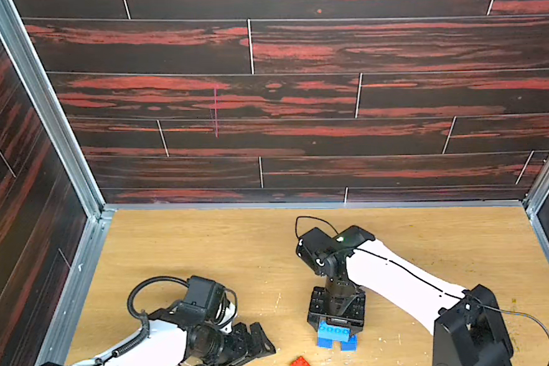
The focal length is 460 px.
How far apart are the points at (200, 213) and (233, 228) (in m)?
0.10
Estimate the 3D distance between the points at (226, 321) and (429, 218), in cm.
65.9
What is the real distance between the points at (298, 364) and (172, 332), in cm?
36.2
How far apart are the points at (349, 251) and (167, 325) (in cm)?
28.9
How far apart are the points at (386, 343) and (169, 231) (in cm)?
60.9
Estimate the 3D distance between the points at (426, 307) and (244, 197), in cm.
74.4
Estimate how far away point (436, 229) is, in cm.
118.6
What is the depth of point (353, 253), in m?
0.69
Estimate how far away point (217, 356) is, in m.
0.78
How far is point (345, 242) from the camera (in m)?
0.71
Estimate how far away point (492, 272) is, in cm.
109.0
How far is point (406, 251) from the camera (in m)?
1.14
